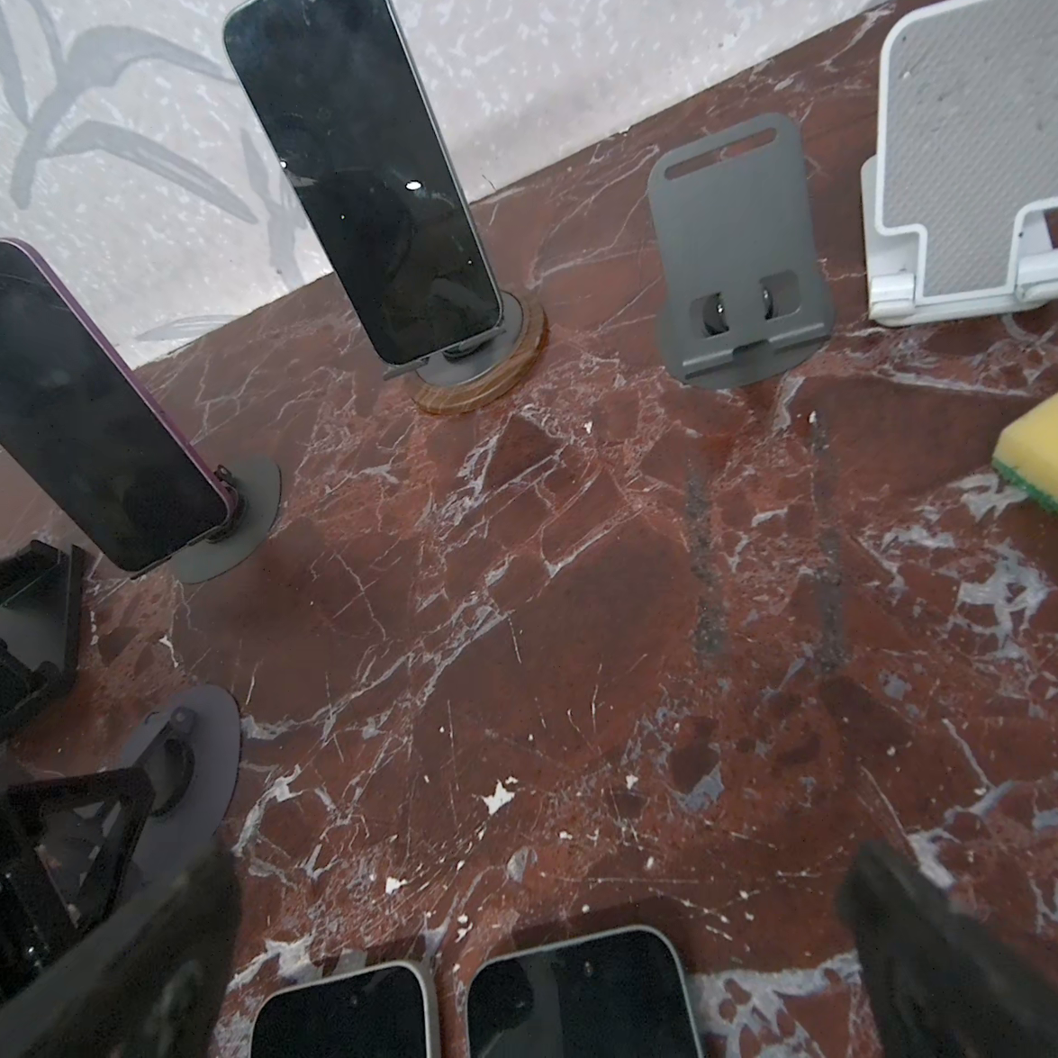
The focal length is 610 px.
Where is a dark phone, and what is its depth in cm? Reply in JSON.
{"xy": [318, 54], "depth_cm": 24.8}
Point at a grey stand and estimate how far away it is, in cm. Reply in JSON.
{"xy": [745, 321], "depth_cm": 25.9}
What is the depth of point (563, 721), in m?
0.238
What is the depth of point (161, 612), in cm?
36.1
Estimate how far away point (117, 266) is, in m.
0.510
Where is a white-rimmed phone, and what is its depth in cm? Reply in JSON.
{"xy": [360, 1015], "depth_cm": 20.4}
